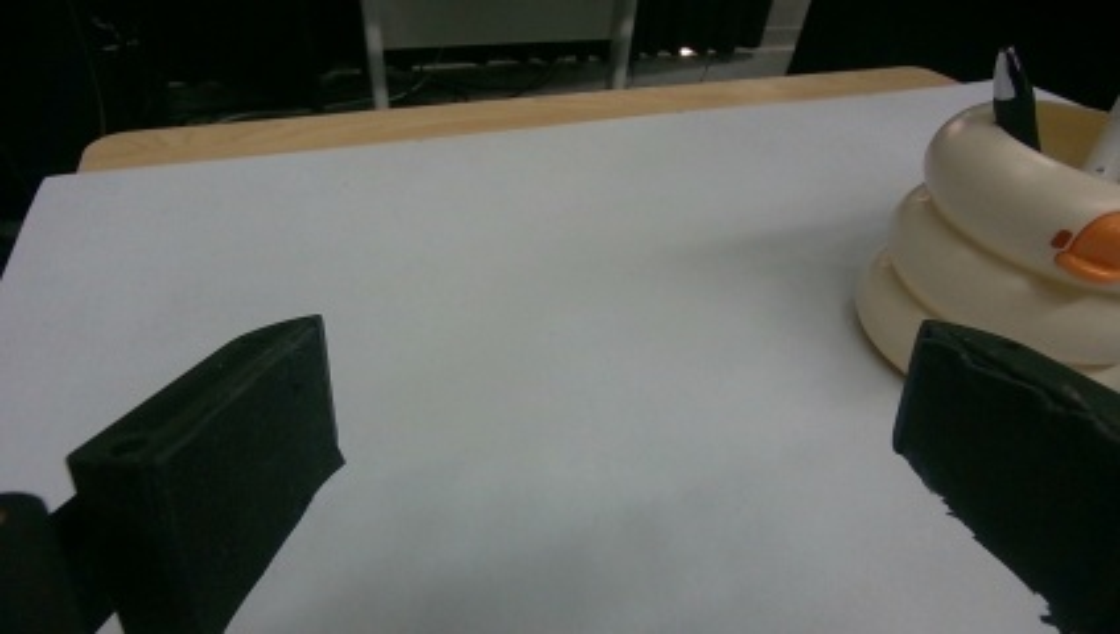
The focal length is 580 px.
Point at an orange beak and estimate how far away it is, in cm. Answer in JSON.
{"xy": [1089, 257], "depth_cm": 17.6}
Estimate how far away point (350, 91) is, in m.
1.876
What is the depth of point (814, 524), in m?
0.191
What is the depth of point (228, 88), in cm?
162.4
